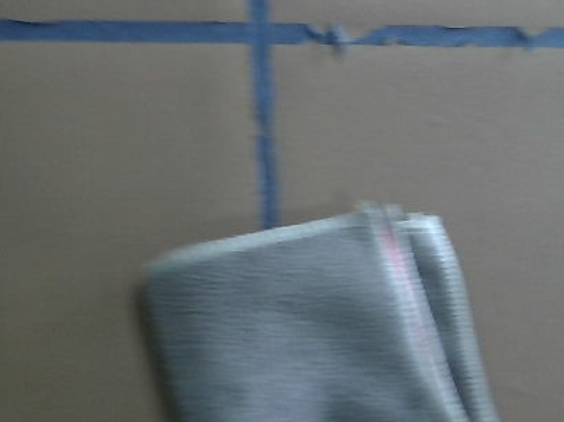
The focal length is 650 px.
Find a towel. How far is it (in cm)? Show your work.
Position in the image: (316, 342)
Opposite edges: (180, 417), (473, 331)
Apparent size = √((473 - 180)² + (417 - 331)²) = 305 px
True size ≈ 13.6 cm
Distance from the camera = focal length · true size / apparent size = 650 · 13.6 / 305 = 29.0 cm
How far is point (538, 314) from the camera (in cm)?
29.7
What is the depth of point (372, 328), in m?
0.28
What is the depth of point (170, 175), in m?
0.29
